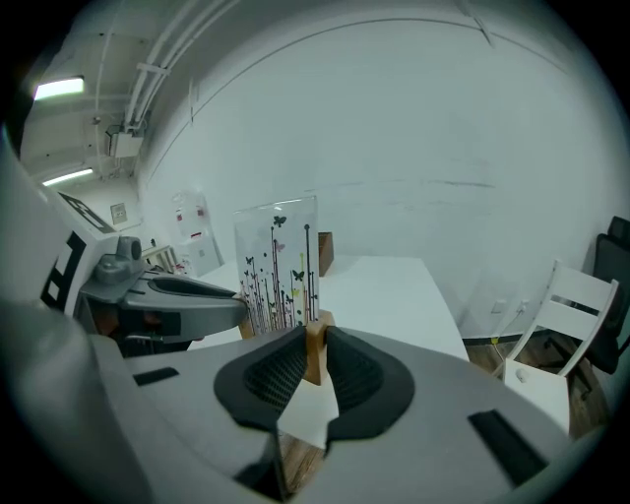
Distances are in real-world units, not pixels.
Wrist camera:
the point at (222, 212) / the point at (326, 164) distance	966 millimeters
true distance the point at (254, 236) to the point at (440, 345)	344 millimeters
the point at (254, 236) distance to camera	118 millimeters
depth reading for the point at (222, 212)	1139 millimeters
